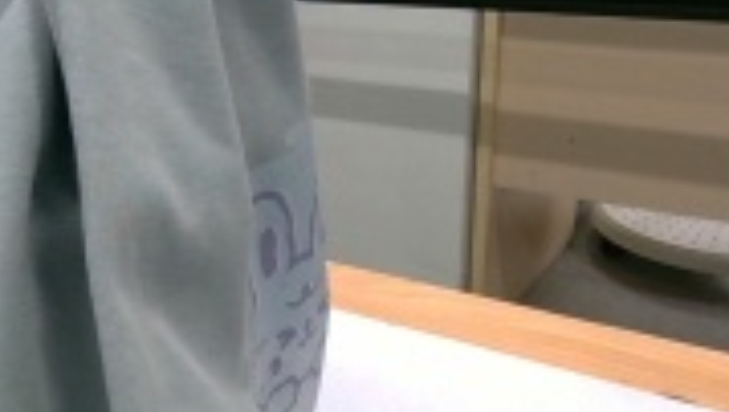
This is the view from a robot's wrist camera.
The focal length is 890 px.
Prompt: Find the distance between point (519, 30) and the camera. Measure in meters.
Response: Looks like 1.51 meters.

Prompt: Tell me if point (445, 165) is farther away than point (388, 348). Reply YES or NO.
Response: YES.

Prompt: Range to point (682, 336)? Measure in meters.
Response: Looks like 1.73 meters.

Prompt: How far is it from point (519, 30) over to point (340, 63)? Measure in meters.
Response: 0.33 meters or so.

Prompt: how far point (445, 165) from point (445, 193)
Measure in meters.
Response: Roughly 0.05 meters in a straight line.

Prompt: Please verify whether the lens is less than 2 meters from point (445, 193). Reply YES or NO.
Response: YES.

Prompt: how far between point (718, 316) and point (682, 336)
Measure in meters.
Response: Around 0.12 meters, point to point.

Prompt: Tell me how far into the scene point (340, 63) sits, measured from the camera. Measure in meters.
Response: Roughly 1.66 meters.

